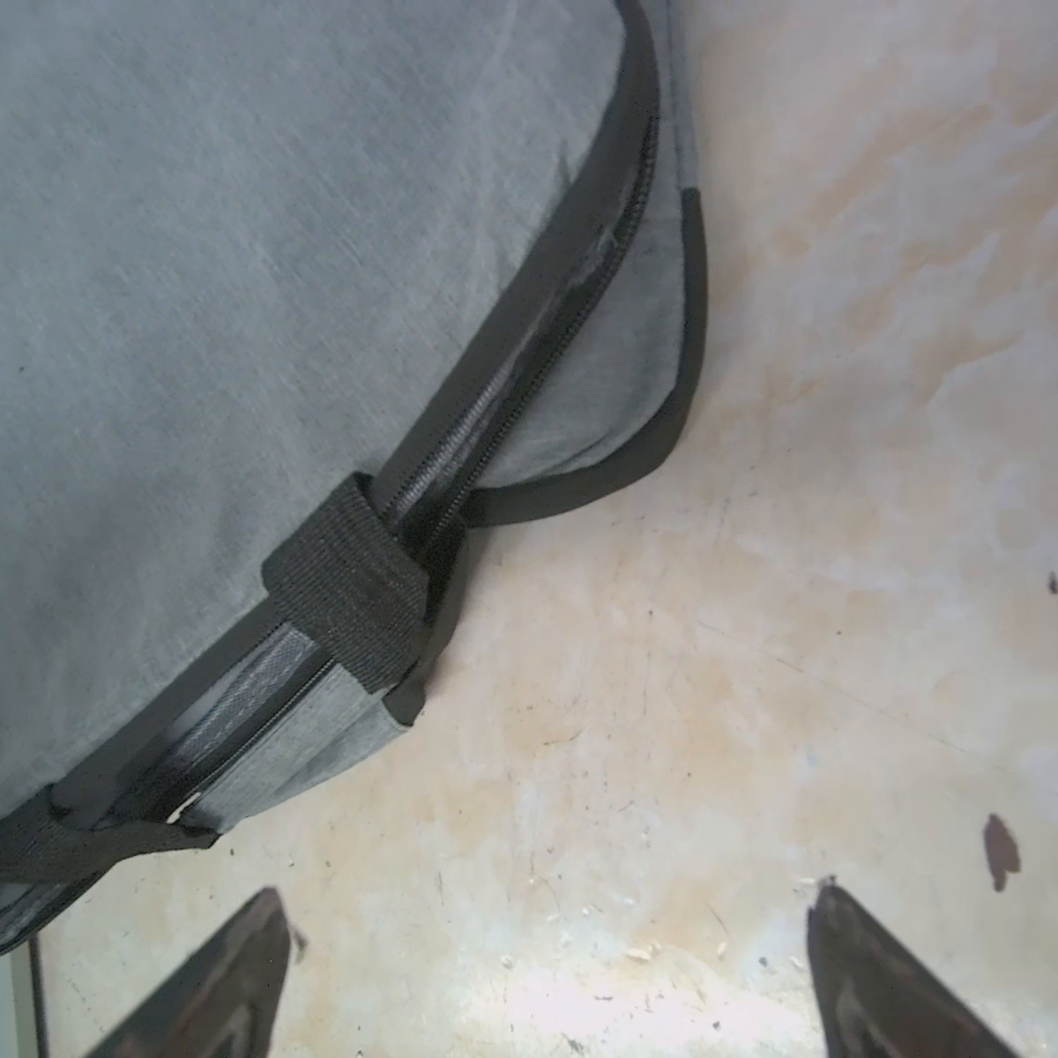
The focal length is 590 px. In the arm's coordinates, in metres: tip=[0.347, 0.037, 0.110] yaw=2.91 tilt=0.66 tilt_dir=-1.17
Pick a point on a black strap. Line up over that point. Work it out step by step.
Black strap: at (346, 582)
Spot straight below the gripper: (685, 745)
Error right in the image ≈ -0.072 m
Error up in the image ≈ 0.045 m
Image right, in the arm's axes = (cos(yaw), sin(yaw)) = (cos(2.91), sin(2.91)) = (-0.973, 0.230)
Image up, in the arm's axes = (-sin(yaw), cos(yaw)) = (-0.230, -0.973)
Move = error right * image right + error up * image up = -0.072 * (-0.973, 0.230) + 0.045 * (-0.230, -0.973) = (0.060, -0.060) m
New position = tip + move = (0.347, 0.037) + (0.060, -0.060) = (0.407, -0.023) m
Distance to move = sqrt(0.060^2 + (-0.060)^2) = 0.085 m
Lined up already (within 0.02 m)? 0.085 >= 0.02, so no
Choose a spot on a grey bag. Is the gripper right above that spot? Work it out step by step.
Grey bag: at (281, 306)
Spot straight below the gripper: (685, 745)
Error right in the image ≈ -0.095 m
Error up in the image ≈ 0.116 m
Image right, in the arm's axes = (cos(yaw), sin(yaw)) = (cos(2.91), sin(2.91)) = (-0.973, 0.230)
Image up, in the arm's axes = (-sin(yaw), cos(yaw)) = (-0.230, -0.973)
Move = error right * image right + error up * image up = -0.095 * (-0.973, 0.230) + 0.116 * (-0.230, -0.973) = (0.066, -0.135) m
New position = tip + move = (0.347, 0.037) + (0.066, -0.135) = (0.413, -0.098) m
Distance to move = sqrt(0.066^2 + (-0.135)^2) = 0.150 m
Lined up (within 0.02 m)? 0.150 >= 0.02, so no
